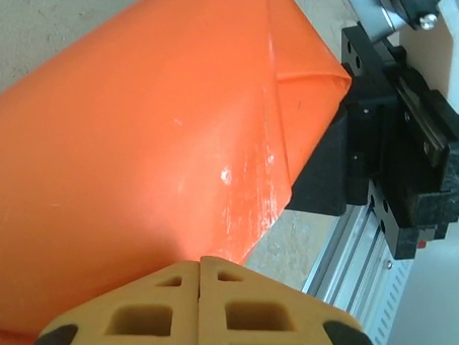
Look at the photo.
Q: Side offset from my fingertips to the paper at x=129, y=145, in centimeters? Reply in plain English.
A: For the paper at x=129, y=145: 1.5 cm to the left.
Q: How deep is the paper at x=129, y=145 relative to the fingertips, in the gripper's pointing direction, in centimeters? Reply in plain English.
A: 0.6 cm.
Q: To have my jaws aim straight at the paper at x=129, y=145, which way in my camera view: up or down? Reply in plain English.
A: Move up in the image.
